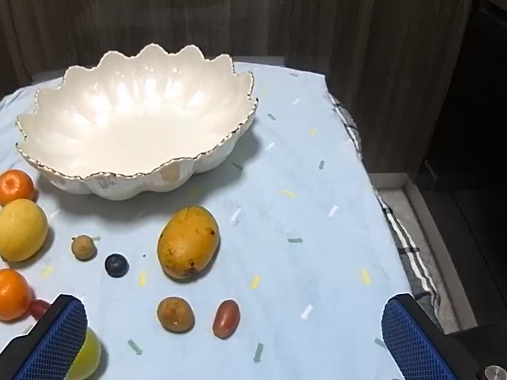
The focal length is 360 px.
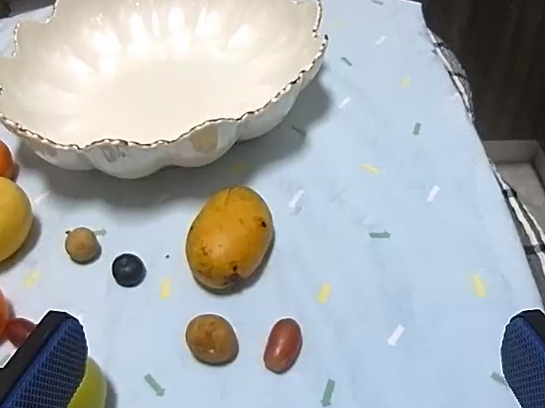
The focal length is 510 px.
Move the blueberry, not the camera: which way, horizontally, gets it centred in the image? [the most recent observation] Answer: Right.
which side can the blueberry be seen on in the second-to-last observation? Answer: Left.
